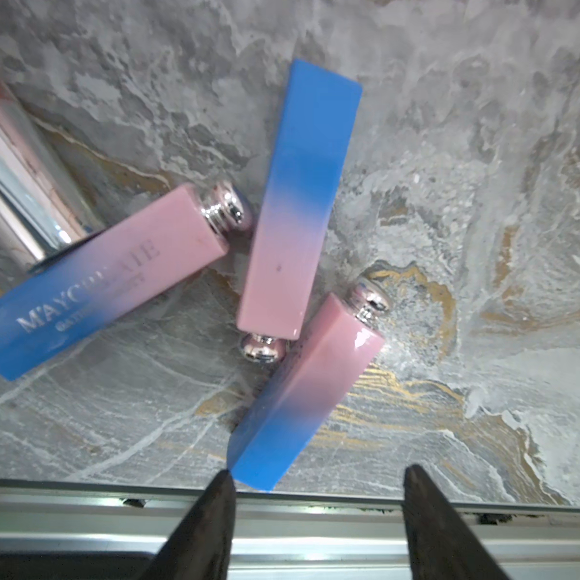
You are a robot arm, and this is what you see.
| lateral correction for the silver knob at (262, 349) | left |
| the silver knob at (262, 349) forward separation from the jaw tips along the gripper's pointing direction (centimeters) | 2.1 |
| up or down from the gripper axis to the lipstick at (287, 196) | up |
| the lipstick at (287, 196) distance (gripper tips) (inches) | 3.0 |
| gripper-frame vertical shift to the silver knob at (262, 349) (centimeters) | up: 2.9 |
